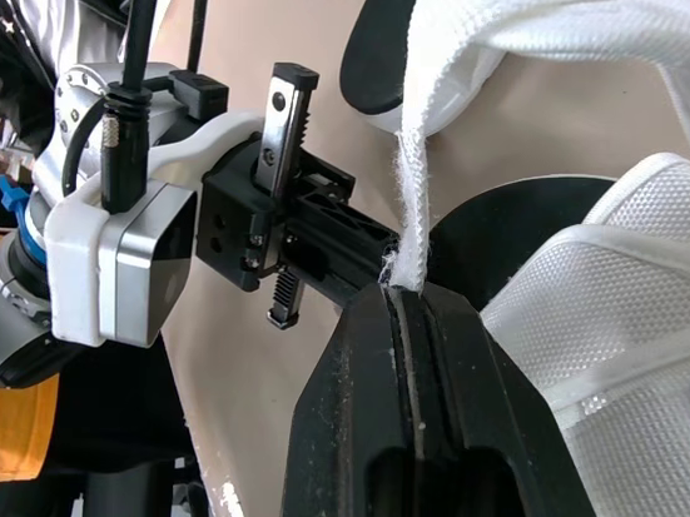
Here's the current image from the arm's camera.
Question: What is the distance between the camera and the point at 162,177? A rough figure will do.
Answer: That's 0.16 m.

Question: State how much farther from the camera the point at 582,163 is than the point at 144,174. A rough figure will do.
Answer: 0.03 m.

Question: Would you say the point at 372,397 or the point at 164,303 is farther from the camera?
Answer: It's the point at 164,303.

